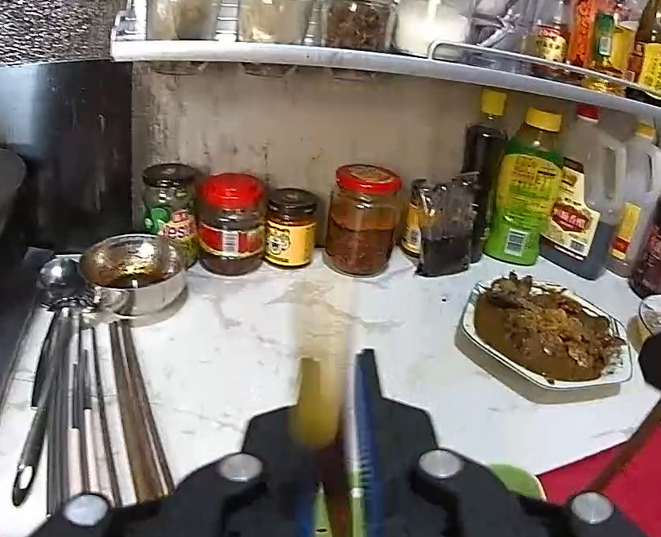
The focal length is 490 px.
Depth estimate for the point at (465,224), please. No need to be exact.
about 67cm
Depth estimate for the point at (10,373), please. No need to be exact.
about 40cm
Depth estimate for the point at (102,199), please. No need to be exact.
about 59cm
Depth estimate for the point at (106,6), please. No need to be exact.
about 47cm
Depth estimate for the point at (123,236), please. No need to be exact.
about 56cm
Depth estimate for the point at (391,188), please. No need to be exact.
about 61cm
